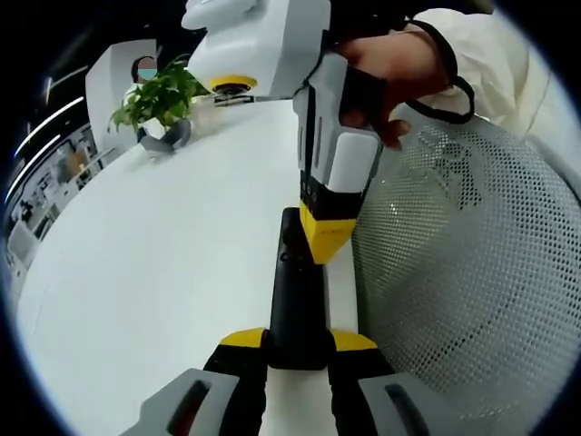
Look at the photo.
distance between the spot at (201, 190) and the spot at (275, 241) (cm): 16.6
the spot at (201, 190) camera distance (cm): 26.4
the spot at (405, 128) to the spot at (271, 327) dist (cm): 16.2
more distant: the spot at (275, 241) or the spot at (271, 327): spot at (275, 241)
nearest pick (the spot at (405, 128), the spot at (325, 85)): spot at (325, 85)
